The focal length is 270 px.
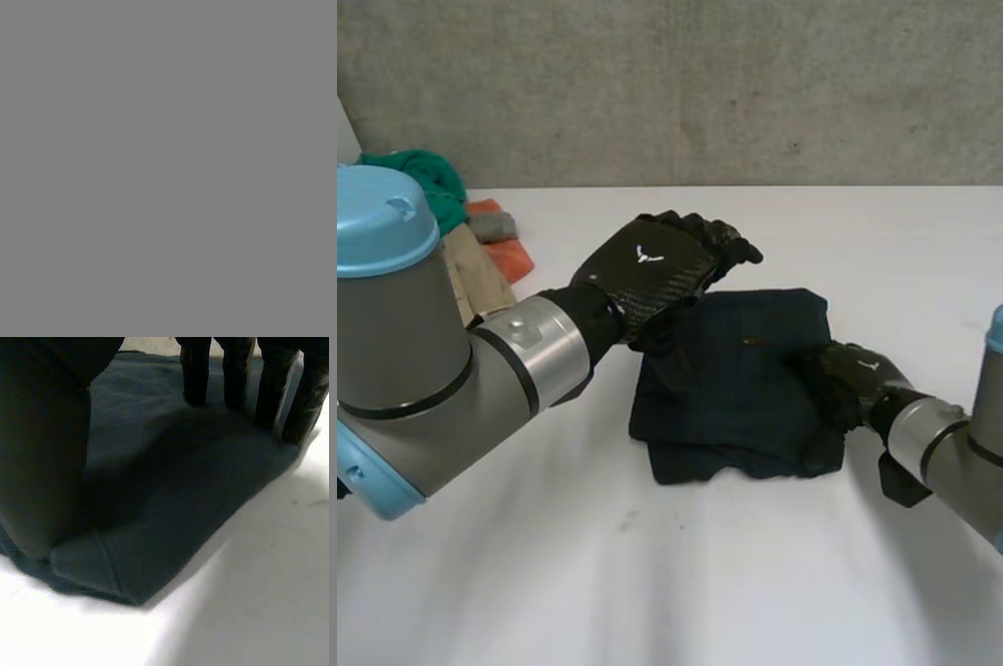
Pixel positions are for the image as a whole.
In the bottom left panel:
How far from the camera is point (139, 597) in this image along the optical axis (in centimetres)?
8.9

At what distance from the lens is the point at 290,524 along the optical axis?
0.124m

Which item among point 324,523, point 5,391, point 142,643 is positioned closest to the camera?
point 5,391

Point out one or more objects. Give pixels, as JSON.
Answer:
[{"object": "trousers", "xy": [172, 487]}]

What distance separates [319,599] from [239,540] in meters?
0.039

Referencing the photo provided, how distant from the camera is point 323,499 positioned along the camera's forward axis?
14.1cm

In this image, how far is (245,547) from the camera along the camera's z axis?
0.112m

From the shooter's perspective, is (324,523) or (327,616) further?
(324,523)

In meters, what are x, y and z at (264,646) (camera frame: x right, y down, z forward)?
(0.029, 0.042, 0.075)

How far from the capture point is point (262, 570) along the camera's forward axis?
0.100 meters

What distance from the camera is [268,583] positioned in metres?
0.094

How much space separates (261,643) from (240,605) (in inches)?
0.52

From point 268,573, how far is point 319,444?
16.5 centimetres

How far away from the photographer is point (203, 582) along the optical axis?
97 mm

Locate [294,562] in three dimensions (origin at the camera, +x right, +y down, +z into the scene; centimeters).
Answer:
(5.1, 2.4, 10.2)

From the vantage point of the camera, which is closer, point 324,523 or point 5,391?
point 5,391

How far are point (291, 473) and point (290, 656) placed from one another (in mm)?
126

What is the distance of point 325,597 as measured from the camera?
8.7cm
